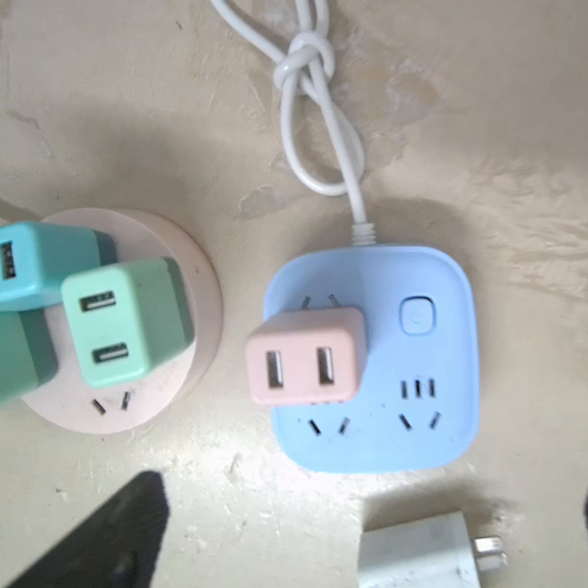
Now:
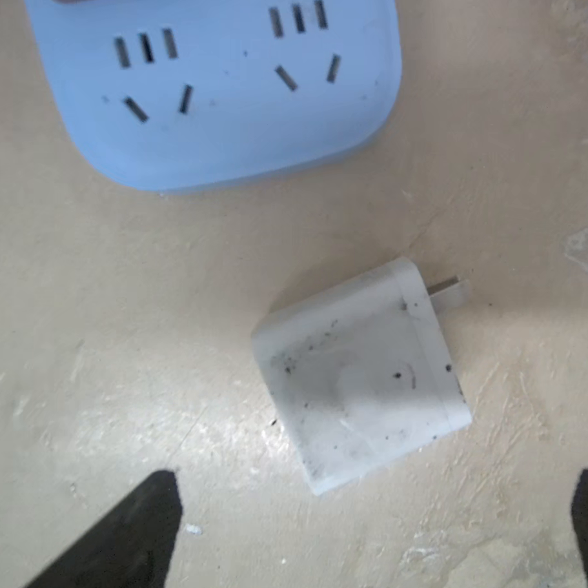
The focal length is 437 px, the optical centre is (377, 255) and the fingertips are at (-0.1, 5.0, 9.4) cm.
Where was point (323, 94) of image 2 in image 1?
[426, 434]
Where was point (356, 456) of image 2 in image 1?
out of view
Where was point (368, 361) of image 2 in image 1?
out of view
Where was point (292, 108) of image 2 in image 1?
[406, 439]
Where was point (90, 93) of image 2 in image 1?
[290, 416]
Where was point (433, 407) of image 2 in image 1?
out of view
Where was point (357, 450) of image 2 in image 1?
out of view
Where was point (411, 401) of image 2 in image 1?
out of view
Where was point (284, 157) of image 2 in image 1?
[398, 466]
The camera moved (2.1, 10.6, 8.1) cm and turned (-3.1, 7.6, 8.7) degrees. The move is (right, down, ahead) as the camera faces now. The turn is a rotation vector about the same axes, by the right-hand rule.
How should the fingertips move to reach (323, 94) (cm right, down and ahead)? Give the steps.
Match in image 1: (426, 434)
Lens distortion: small, but non-square pixels can throw off triangulation
Depth by eye ≈ 12.4 cm
Right of the camera ≈ -1.6 cm
Down from the camera ≈ -4.3 cm
From the fingertips = (right, down, depth) - fingertips = (-1.6, -4.3, 12.4) - (-0.1, 5.0, 9.4) = (-1.5, -9.3, 3.0) cm
Would the fingertips close on that exact spot? no
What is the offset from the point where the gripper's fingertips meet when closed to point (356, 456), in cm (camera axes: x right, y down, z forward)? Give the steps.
Match in image 1: out of view, so can't triangulate
Depth by eye ≈ 13.6 cm
Right of the camera ≈ -0.7 cm
Down from the camera ≈ 5.9 cm
From the fingertips = (right, down, depth) - fingertips = (-0.7, 5.9, 13.6) - (-0.1, 5.0, 9.4) = (-0.6, 0.9, 4.2) cm
Would the fingertips close on that exact spot? no
